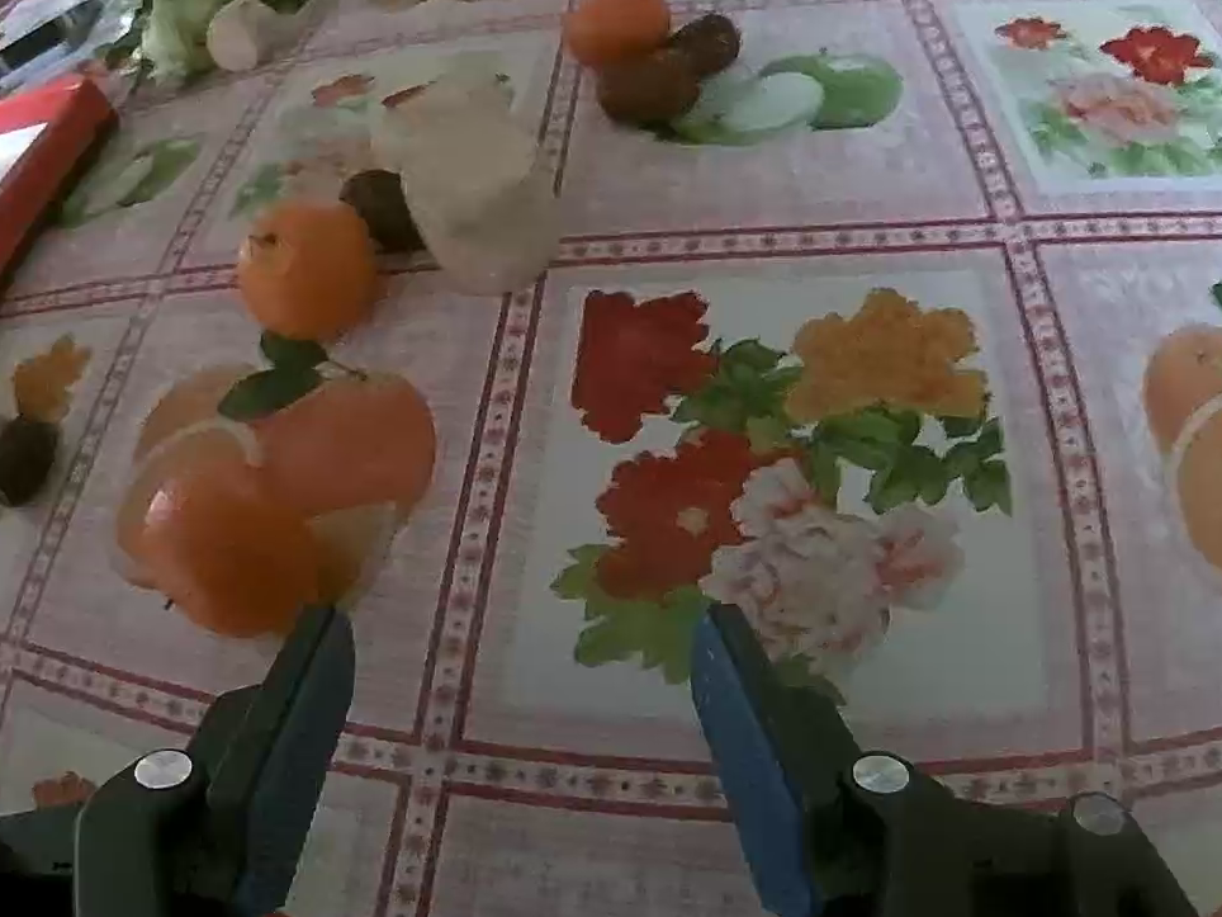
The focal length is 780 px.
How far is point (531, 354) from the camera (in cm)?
17.8
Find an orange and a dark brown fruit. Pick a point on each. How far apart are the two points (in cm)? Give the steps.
Orange: pixel (303, 263), depth ≈ 17.6 cm
Dark brown fruit: pixel (642, 91), depth ≈ 20.3 cm
Difference in the image plane ≈ 10.2 cm
Depth difference = 20.3 − 17.6 = 2.7 cm
Total distance = √(difference in the image plane² + depth difference²) = √(10.2² + 2.7²) = 10.6 cm
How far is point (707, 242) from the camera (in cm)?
18.2
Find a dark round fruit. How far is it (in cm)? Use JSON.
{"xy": [374, 194], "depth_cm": 20.0}
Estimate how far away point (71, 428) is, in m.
0.207
